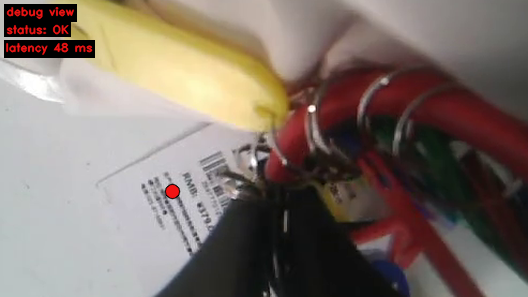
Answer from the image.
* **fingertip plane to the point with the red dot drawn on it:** 4.6cm
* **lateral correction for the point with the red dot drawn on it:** Left
